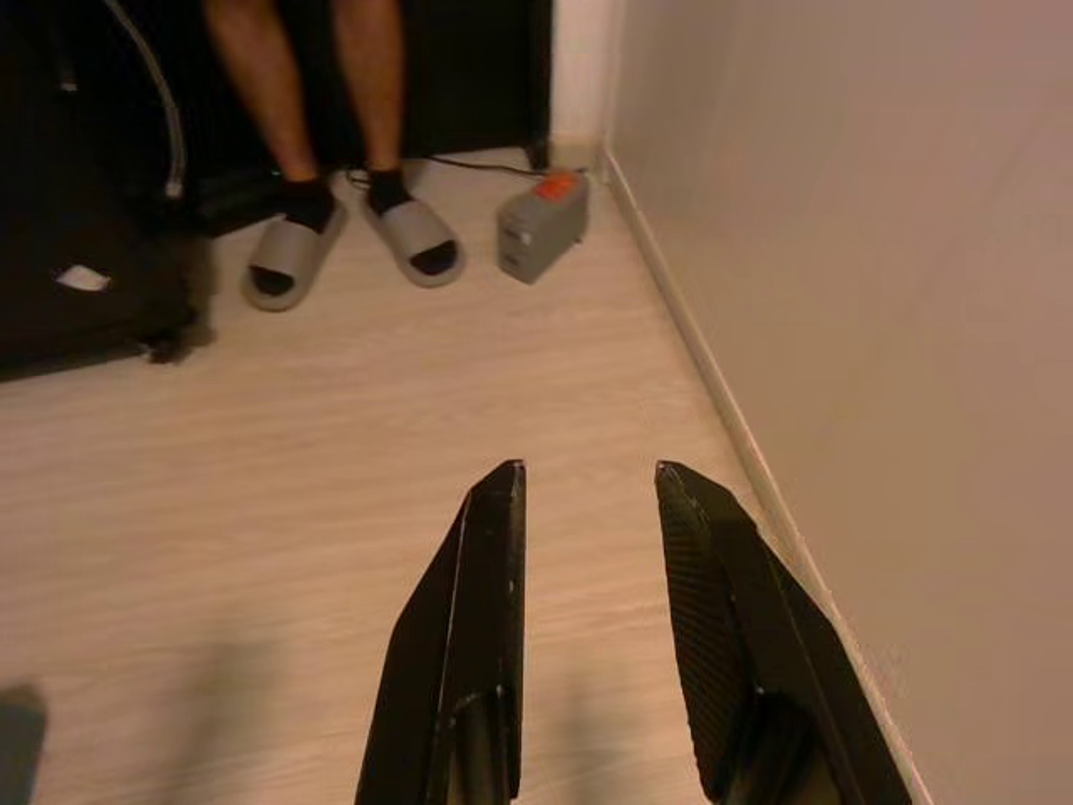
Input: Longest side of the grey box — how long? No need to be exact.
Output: 20 centimeters
